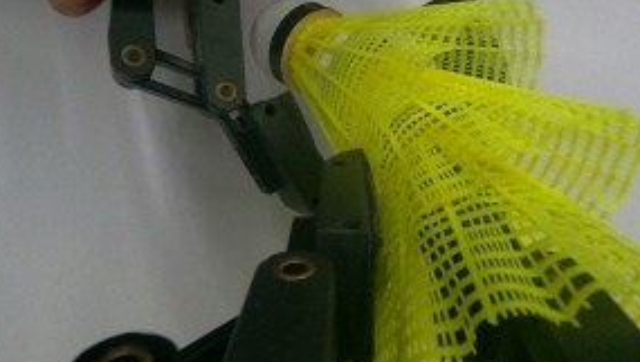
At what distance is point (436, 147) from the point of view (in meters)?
0.085

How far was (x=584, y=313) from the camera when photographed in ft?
0.196

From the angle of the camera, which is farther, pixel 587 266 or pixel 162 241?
pixel 162 241

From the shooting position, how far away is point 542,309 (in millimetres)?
61

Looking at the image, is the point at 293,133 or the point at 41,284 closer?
the point at 293,133

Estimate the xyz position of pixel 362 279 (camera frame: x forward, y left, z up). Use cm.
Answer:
(7.6, -0.7, -1.5)

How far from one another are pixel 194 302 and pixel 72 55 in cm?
10.6

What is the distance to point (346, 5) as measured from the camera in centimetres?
23.7

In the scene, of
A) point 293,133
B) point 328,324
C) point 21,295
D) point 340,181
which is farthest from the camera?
point 21,295

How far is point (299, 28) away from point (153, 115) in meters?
0.089

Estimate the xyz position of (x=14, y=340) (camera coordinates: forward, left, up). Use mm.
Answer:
(148, 87, -45)

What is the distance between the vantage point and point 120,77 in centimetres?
12.1

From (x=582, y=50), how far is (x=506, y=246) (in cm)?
24.6

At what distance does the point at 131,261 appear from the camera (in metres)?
0.163

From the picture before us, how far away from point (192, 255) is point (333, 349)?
11.6 cm

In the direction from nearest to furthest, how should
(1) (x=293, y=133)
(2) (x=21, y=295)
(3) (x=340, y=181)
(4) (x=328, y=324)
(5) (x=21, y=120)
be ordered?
(4) (x=328, y=324) → (3) (x=340, y=181) → (1) (x=293, y=133) → (2) (x=21, y=295) → (5) (x=21, y=120)

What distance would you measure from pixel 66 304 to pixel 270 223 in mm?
68

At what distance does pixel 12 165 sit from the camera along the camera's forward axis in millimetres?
168

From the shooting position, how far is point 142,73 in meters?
0.120

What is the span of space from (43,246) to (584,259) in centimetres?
15.5

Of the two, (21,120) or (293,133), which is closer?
(293,133)

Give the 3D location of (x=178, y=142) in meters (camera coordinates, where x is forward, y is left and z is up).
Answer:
(0.185, 0.052, 0.014)

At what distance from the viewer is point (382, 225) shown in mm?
85
